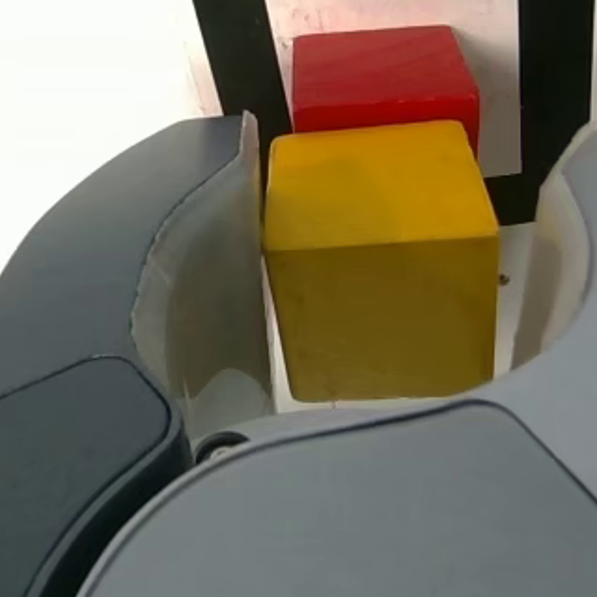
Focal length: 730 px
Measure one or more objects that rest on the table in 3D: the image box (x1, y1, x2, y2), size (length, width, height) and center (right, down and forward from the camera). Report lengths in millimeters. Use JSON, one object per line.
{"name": "red block", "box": [293, 26, 479, 151], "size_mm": [38, 10, 41], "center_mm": [19, -52, 166]}

